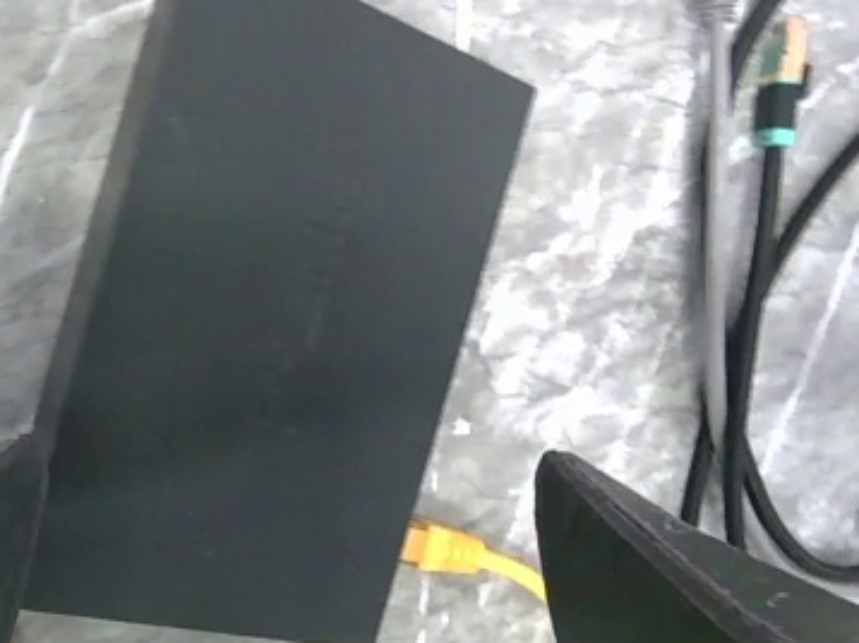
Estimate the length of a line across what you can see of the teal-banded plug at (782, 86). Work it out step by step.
Physical size: about 4.3 cm
Endpoints: (772, 146), (795, 19)
Apparent size = sqrt((795 - 772)^2 + (146 - 19)^2) = 129 px
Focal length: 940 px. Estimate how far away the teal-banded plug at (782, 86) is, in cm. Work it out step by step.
Depth = focal length * physical size / apparent size = 940 * 4.3 / 129 = 31.3 cm
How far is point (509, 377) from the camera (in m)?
0.293
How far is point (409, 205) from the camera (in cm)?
23.8
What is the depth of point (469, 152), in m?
0.244
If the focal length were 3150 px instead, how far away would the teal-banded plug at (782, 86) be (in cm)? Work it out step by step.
Depth = focal length * physical size / apparent size = 3150 * 4.3 / 129 = 105.0 cm
